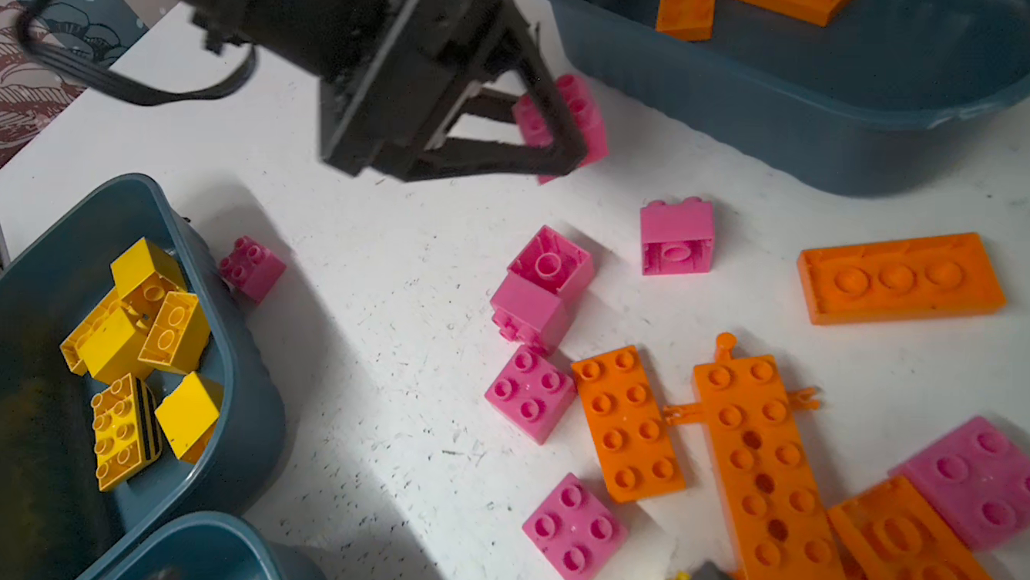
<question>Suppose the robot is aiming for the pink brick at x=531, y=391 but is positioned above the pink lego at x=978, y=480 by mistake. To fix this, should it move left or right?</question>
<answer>left</answer>
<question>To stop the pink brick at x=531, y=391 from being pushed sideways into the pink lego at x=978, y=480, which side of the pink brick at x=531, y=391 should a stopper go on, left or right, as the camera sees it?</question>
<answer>right</answer>
